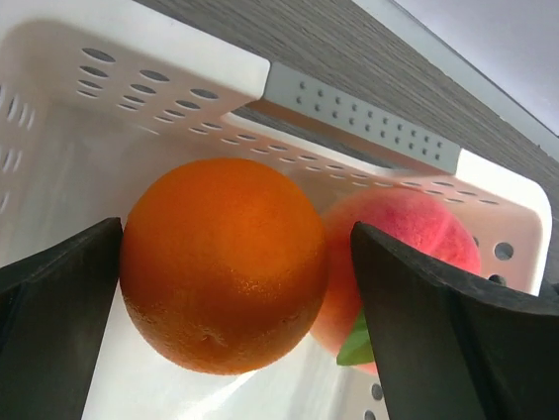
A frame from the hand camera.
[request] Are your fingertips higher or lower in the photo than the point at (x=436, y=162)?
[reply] Lower
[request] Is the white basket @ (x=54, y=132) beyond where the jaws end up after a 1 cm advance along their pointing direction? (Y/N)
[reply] Y
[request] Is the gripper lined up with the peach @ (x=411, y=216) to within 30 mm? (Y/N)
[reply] N
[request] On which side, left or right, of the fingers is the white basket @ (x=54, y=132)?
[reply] Left
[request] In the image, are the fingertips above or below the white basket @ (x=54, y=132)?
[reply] Below
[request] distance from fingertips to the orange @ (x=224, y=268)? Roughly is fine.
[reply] Approximately 4 cm
